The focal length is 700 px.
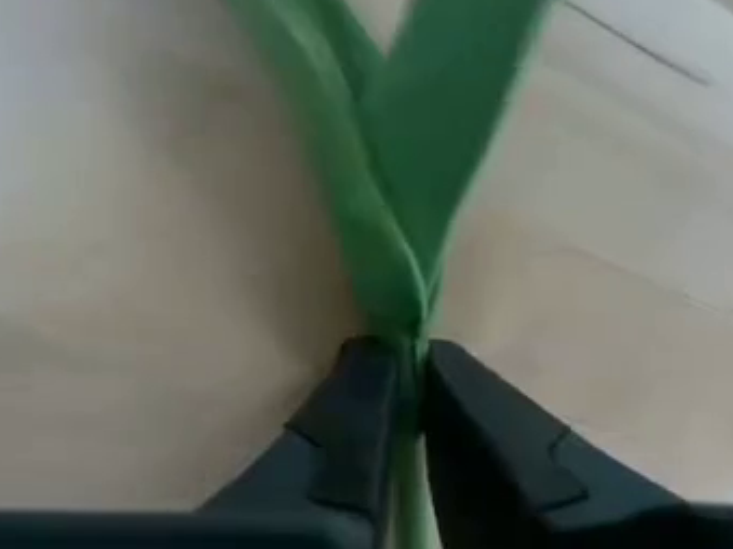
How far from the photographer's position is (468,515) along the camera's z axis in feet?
0.256

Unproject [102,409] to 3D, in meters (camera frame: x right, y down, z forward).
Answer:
(-0.036, 0.019, 0.096)

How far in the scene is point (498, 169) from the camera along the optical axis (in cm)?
9.8

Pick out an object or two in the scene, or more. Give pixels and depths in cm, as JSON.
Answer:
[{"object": "green flower stem", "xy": [301, 76], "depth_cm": 9.1}]

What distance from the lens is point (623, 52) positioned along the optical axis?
97mm

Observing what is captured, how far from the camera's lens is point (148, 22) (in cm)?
8.7

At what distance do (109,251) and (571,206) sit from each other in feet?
0.211

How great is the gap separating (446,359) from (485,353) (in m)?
0.010

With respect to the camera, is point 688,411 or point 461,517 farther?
point 688,411

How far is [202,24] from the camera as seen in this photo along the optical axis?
8.8cm

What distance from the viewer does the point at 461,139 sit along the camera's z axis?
0.097 metres

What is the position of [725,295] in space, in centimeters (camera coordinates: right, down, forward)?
(5.4, 0.3, 10.7)

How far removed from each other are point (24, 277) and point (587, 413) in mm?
83

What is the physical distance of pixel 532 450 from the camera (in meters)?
0.071

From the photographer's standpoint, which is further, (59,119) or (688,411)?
(688,411)

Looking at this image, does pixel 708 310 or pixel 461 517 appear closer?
pixel 461 517

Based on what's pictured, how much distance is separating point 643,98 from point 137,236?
73mm

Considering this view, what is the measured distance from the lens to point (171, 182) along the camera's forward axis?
91 millimetres
